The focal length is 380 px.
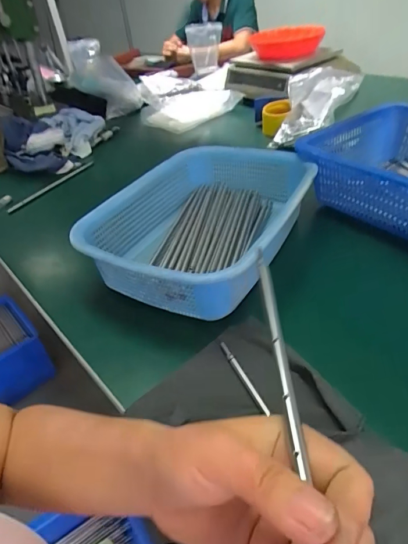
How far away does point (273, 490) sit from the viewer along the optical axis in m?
0.146

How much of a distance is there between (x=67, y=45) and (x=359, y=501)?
138.3 centimetres

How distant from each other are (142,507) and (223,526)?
49mm

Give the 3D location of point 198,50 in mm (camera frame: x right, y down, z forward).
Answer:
(-19, -781, 1343)

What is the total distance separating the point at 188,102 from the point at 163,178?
0.537 m

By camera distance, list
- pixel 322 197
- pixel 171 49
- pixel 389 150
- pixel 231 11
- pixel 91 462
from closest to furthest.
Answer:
pixel 91 462, pixel 322 197, pixel 389 150, pixel 171 49, pixel 231 11

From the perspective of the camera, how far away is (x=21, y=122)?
2.815 ft

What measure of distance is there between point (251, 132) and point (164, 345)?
0.701m

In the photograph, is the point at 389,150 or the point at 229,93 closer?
the point at 389,150

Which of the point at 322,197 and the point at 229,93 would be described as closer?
the point at 322,197

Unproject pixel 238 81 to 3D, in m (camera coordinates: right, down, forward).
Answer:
(0.090, -0.505, 1.009)

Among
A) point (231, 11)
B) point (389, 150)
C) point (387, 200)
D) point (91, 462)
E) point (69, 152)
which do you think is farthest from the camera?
point (231, 11)

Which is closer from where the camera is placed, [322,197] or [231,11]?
[322,197]

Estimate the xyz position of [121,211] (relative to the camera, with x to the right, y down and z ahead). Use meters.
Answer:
(-0.122, -0.090, 0.562)

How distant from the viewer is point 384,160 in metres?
0.716

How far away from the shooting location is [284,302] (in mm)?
553

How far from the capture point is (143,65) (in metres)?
1.365

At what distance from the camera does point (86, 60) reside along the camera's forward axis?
1204 mm

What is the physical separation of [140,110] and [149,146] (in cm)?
10.8

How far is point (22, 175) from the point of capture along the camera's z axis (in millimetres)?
822

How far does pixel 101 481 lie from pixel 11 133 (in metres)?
0.866

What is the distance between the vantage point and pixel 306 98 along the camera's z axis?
0.871 metres

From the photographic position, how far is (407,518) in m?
0.277
